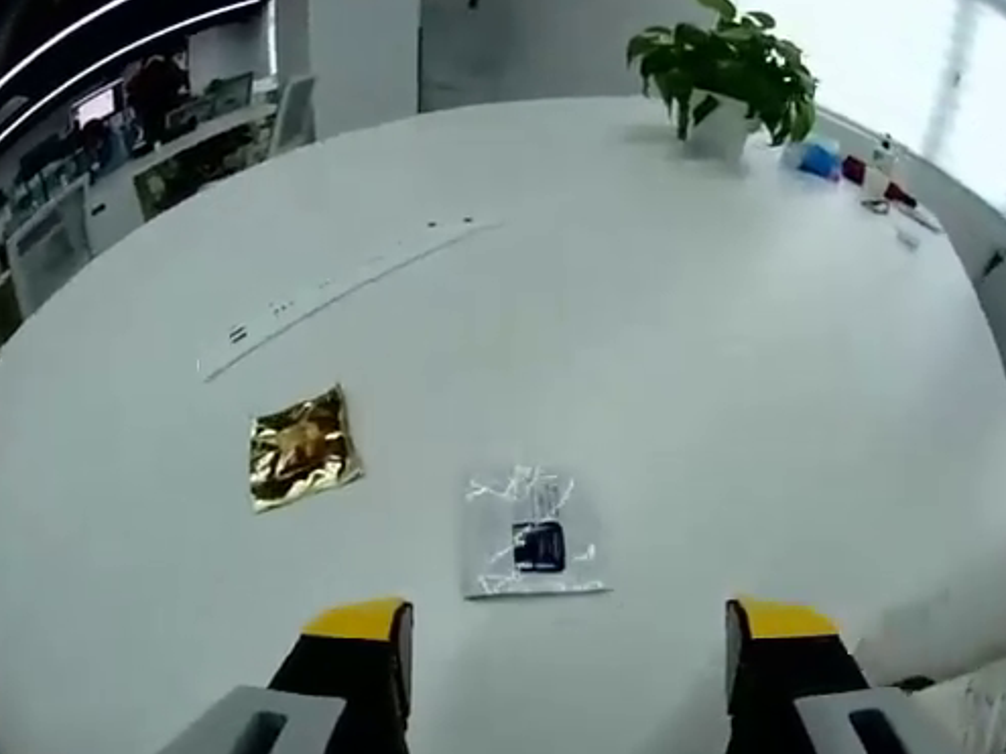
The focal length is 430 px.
Suppose the image is a map with north at the bottom. Is the potted plant north of the gold foil sachet located at (299, 450)?

no

If this photo were rotated 180 degrees, would the potted plant end up left of centre?

yes

If objects in the photo were listed from top to bottom, which of the potted plant or the gold foil sachet located at (299, 450) would come later?

the gold foil sachet

Suppose a depth-based mist overlay is applied to the picture. Which of the potted plant or the small packet located at (529, 521) would be hidden less by the mist?

the small packet

If the gold foil sachet located at (299, 450) got shoved toward the small packet located at (529, 521), would it move to the right from the camera's view?

yes

In the camera image, the small packet located at (529, 521) is present on which side of the potted plant: right or left?

left

